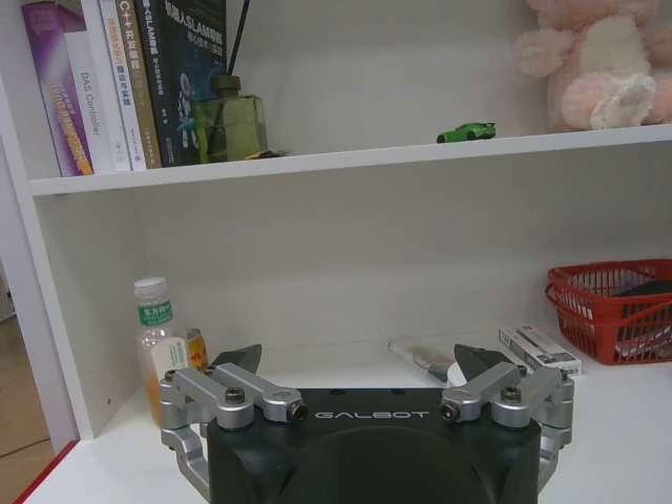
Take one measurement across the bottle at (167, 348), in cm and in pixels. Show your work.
Actual size ≈ 6.2 cm
Opposite edges: (138, 354), (186, 345)
Size in pixels = √((186 - 138)² + (354 - 345)²) = 49 px
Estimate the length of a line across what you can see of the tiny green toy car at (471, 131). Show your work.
Actual size ≈ 7.4 cm
Opposite edges: (439, 135), (495, 129)
Size in pixels = √((495 - 439)² + (135 - 129)²) = 56 px
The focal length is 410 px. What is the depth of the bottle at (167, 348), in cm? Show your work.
Depth = focal length × actual size / size in pixels = 410 × 6.2 / 49 = 51.9 cm
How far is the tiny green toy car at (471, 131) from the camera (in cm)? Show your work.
Depth = focal length × actual size / size in pixels = 410 × 7.4 / 56 = 54.2 cm
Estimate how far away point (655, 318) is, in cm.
58.7
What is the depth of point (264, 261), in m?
0.74
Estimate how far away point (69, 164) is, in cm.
52.9
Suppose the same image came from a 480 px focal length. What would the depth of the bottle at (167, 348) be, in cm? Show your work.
Depth = focal length × actual size / size in pixels = 480 × 6.2 / 49 = 60.7 cm
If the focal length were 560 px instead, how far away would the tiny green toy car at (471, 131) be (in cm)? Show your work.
Depth = focal length × actual size / size in pixels = 560 × 7.4 / 56 = 74.0 cm
